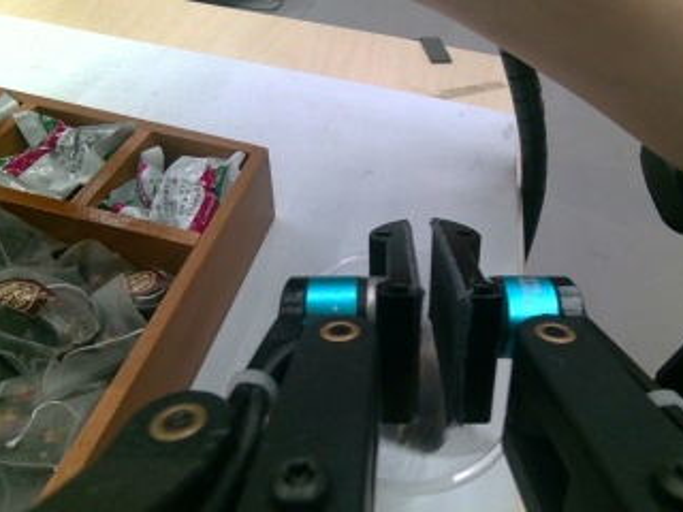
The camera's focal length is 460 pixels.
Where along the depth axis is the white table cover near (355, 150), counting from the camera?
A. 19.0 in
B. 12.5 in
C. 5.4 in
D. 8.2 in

B.

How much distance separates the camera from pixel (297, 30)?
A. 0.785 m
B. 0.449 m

B.

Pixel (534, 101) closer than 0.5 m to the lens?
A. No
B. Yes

B.

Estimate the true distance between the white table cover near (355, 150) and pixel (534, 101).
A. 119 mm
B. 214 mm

A.

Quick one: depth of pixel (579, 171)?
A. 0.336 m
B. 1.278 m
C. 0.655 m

B.

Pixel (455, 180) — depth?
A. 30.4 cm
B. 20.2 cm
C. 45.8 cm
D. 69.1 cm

A.

